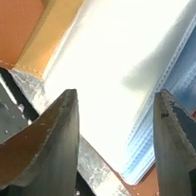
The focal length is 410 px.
Input: How far away from the viewer does the spot at x=179, y=138 sit?
A) 6.1 inches B) 2.4 inches C) 3.8 inches
Output: C
Input: From the camera's point of view, which is nearer: the spot at x=86, y=176 or the spot at x=168, y=37?
A) the spot at x=168, y=37 B) the spot at x=86, y=176
Output: A
Input: How far is the spot at x=85, y=53 to the spot at x=168, y=37?
A) 1.9 inches B) 3.2 inches C) 5.6 inches
Output: A
Input: Which has more distance from the camera: the spot at x=43, y=102 or the spot at x=85, y=53?
A) the spot at x=43, y=102 B) the spot at x=85, y=53
Output: A
Input: Report the depth value at the spot at x=83, y=151.
A) 8.0 inches B) 5.4 inches
Output: A
Input: distance from camera to the spot at x=98, y=163?
A) 7.7 inches B) 31.6 inches C) 15.6 inches
Output: A
Input: If you measured straight from the spot at x=98, y=163 to the spot at x=86, y=176 with a ruler, what would you get, in inches?
Output: 0.5 inches.
Input: What's the distance between the spot at x=179, y=138 and the spot at x=43, y=102?
A) 1.5 inches B) 5.1 inches C) 2.7 inches
Output: B
